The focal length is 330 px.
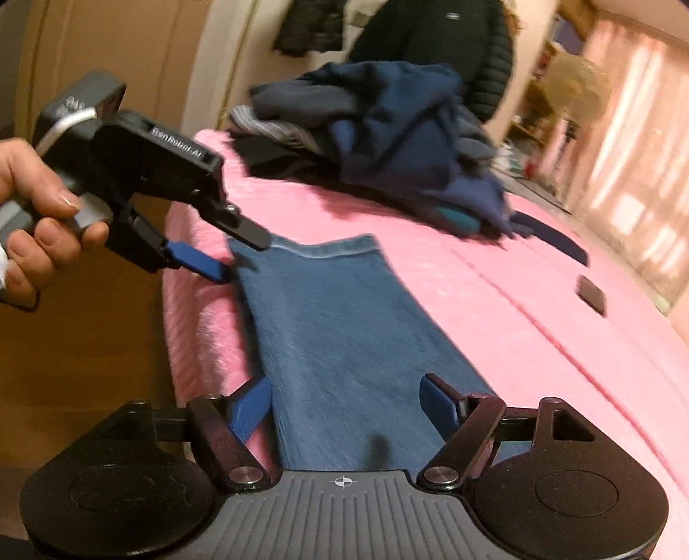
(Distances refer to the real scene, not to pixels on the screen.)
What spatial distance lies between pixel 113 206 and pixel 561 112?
6.810ft

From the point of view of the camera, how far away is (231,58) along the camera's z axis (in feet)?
4.16

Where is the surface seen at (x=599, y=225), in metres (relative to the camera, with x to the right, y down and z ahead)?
(1.562, -0.365, 1.580)

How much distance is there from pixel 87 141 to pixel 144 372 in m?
0.85

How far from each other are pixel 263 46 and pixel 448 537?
1.79 m

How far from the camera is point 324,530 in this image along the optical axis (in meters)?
0.04

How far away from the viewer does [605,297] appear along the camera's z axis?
17.50 inches

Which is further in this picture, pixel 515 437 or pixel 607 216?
pixel 607 216

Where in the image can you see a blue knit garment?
(344, 320)

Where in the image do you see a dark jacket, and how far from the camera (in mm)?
[438, 37], 920 mm

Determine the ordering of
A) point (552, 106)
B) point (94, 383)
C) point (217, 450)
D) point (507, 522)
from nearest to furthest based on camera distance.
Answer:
point (507, 522) → point (217, 450) → point (94, 383) → point (552, 106)

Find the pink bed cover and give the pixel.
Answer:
(544, 346)

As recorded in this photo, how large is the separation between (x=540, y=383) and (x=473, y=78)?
1.18 m

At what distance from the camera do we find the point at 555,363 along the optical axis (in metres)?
0.22

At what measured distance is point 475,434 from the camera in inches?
2.77

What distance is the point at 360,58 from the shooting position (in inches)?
42.36

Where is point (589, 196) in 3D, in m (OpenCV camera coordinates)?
(1.514, -0.545, 1.611)

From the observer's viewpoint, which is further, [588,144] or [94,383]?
[588,144]

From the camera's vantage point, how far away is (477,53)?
0.94m

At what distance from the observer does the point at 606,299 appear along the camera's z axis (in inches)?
17.15
